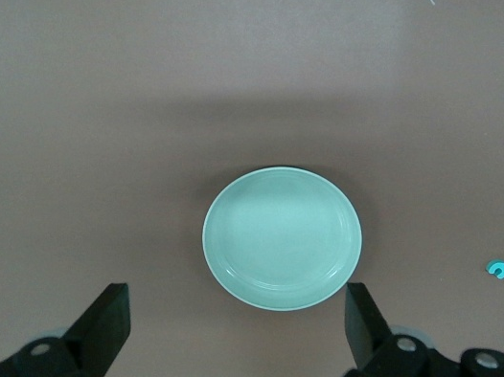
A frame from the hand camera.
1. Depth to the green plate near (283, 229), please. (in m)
~0.476 meters
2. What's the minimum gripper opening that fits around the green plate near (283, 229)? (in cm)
~19.6 centimeters
